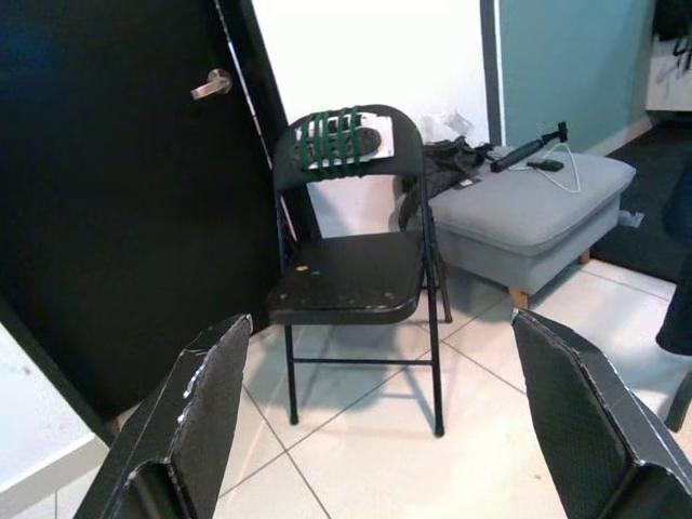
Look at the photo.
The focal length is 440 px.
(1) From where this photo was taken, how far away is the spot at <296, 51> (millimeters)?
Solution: Approximately 1150 millimeters.
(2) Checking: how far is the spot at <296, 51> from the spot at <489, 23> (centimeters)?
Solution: Somewhere around 71.7 centimeters.
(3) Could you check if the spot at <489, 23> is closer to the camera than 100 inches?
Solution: yes
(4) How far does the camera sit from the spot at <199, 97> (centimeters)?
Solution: The spot at <199, 97> sits about 116.0 centimeters away.
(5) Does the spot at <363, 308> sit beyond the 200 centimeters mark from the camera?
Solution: no
